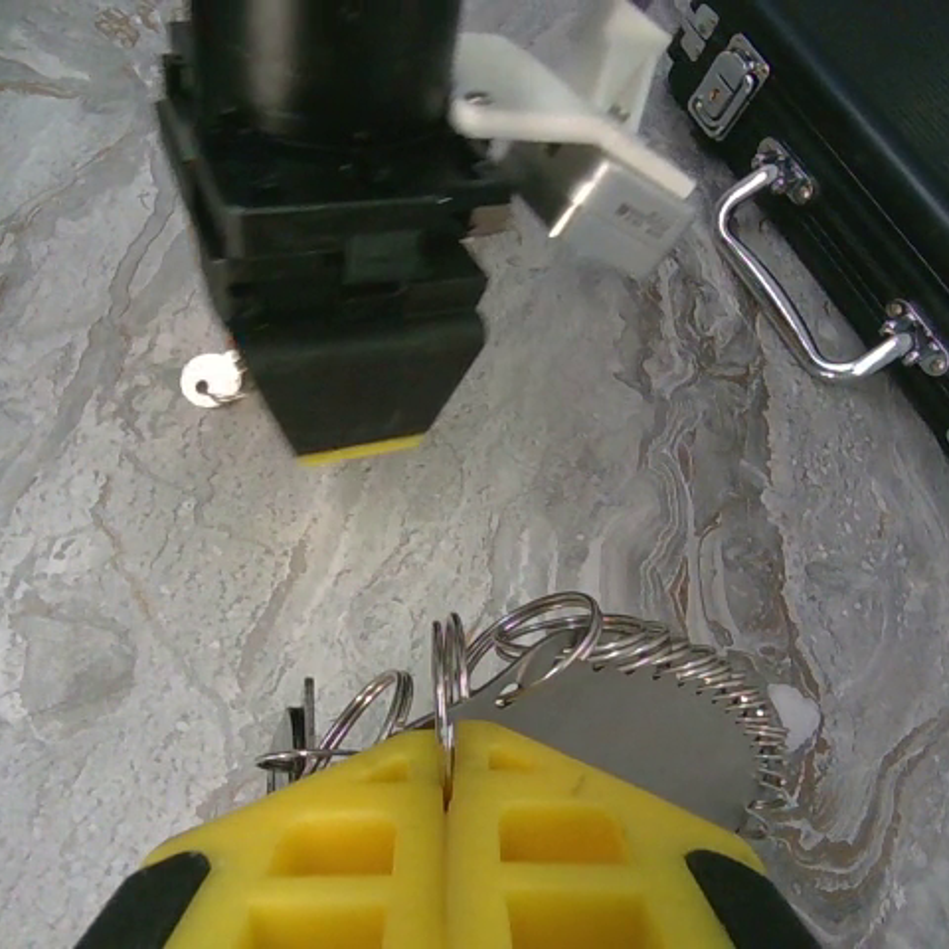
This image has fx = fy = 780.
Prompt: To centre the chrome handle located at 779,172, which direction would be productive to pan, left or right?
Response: right

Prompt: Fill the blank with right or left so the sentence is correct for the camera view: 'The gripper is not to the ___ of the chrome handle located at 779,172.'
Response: right

